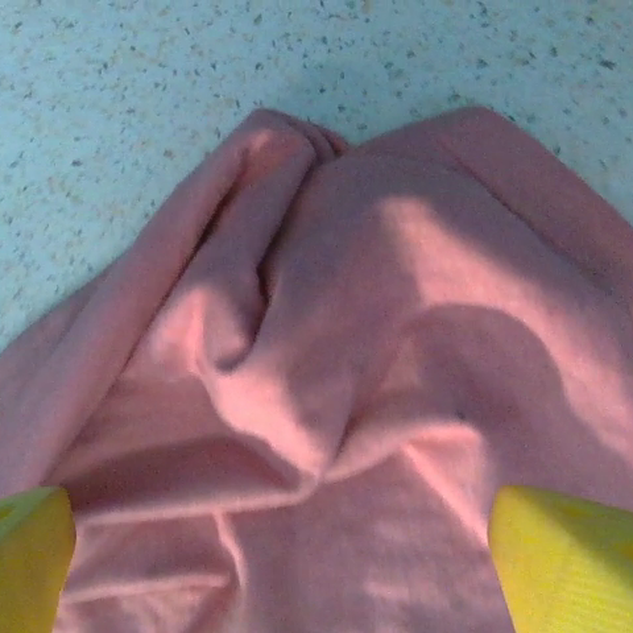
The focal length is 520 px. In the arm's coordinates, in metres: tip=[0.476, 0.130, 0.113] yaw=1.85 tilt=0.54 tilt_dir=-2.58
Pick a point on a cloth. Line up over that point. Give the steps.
Cloth: pixel (284, 409)
Where the gripper would land: (318, 441)
Error right in the image ≈ -0.011 m
Error up in the image ≈ 0.010 m
Image right, in the arm's axes = (cos(yaw), sin(yaw)) = (cos(1.85), sin(1.85)) = (-0.276, 0.961)
Image up, in the arm's axes = (-sin(yaw), cos(yaw)) = (-0.961, -0.276)
Move = error right × image right + error up × image up = -0.011 × (-0.276, 0.961) + 0.010 × (-0.961, -0.276) = (-0.007, -0.013) m
Target = tip + move = (0.476, 0.130) + (-0.007, -0.013) = (0.469, 0.117) m
Distance to move = √((-0.007)² + (-0.013)²) = 0.015 m
Lined up already (within 0.02 m)? 0.015 < 0.02, so yes
